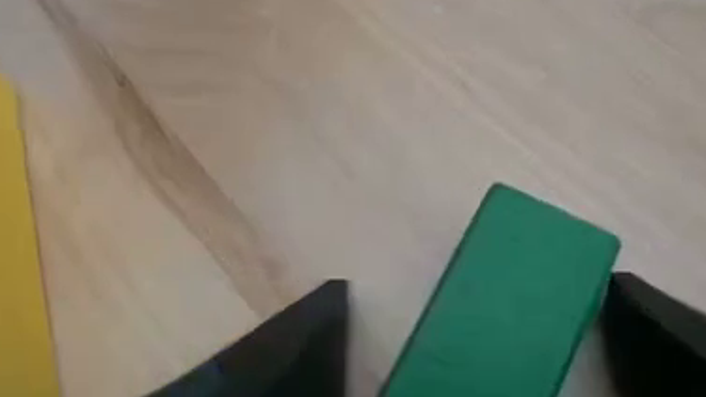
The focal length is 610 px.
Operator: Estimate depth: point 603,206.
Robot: I'd estimate 0.108 m.
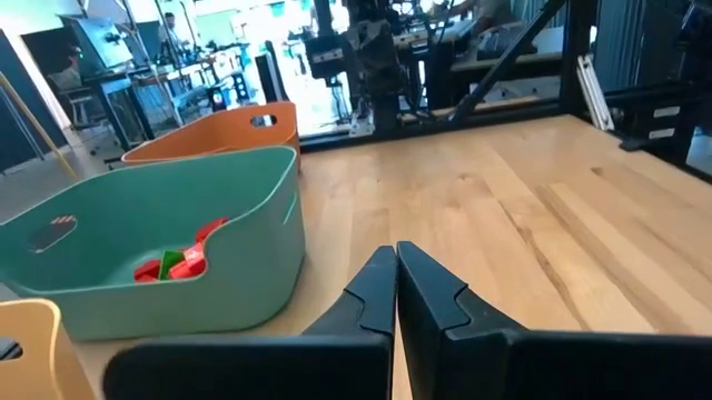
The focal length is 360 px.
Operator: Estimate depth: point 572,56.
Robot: I'd estimate 0.682 m.
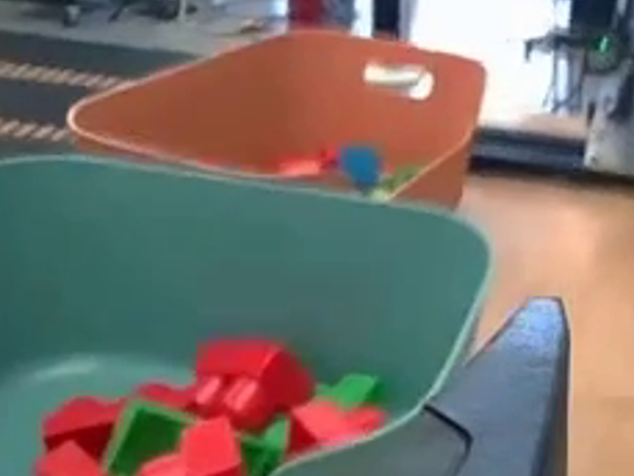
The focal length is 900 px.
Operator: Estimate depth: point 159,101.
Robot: I'd estimate 0.633 m.
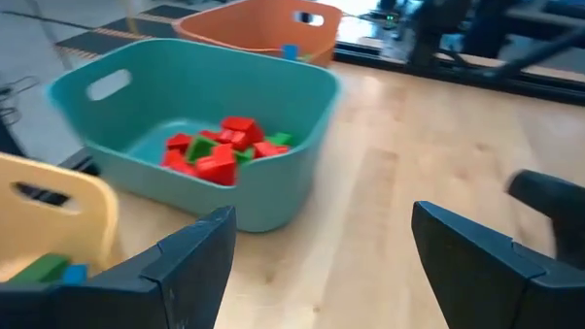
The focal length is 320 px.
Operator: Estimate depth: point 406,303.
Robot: I'd estimate 0.277 m.
